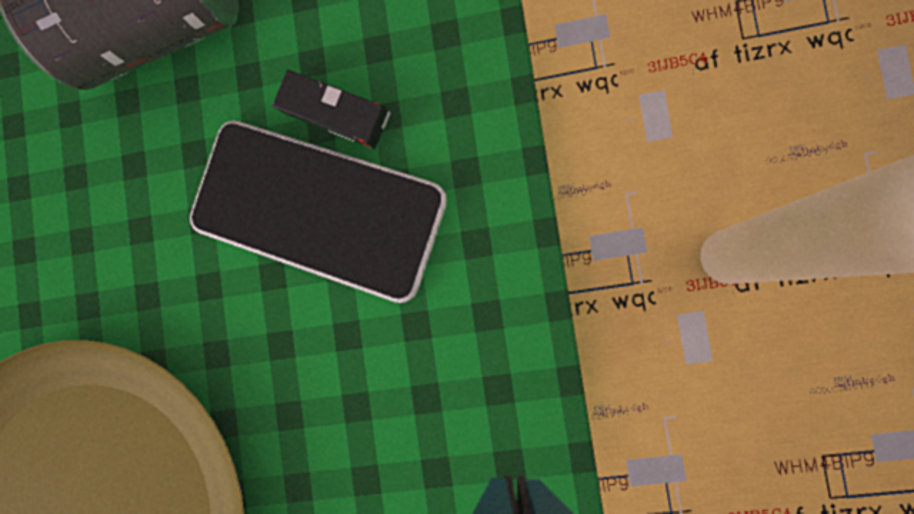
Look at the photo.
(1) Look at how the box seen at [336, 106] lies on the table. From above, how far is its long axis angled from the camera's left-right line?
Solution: About 23°
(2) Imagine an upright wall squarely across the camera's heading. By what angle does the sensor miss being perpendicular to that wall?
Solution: About 10°
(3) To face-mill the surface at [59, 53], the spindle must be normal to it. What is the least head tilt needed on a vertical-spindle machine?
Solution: About 55°
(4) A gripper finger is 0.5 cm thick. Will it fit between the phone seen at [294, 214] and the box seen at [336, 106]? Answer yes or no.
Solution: Yes
